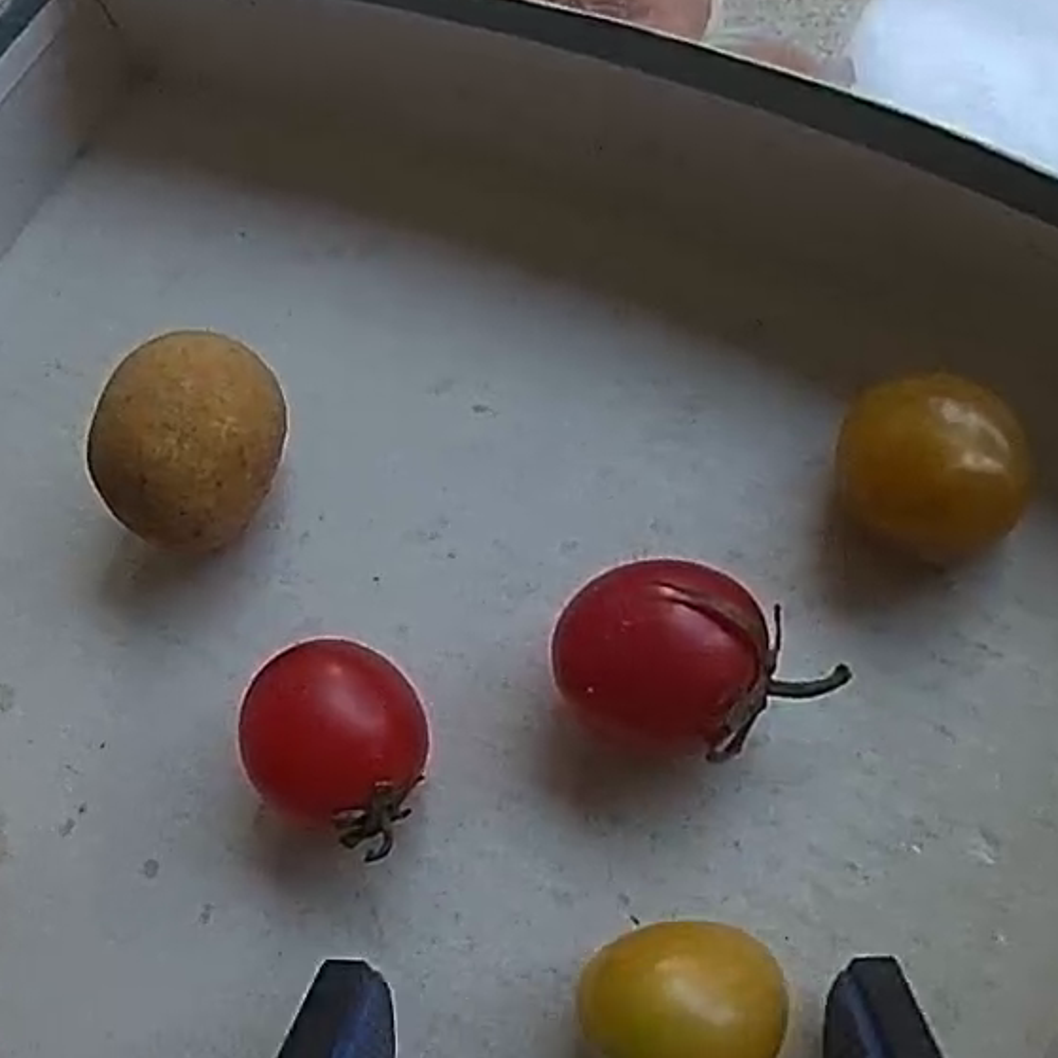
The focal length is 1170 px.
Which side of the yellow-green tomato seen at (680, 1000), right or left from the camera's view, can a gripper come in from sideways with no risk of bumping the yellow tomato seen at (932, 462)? left
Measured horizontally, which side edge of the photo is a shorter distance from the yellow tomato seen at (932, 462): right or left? right
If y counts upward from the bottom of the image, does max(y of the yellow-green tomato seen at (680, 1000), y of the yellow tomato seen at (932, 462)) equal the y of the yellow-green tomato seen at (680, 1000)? no
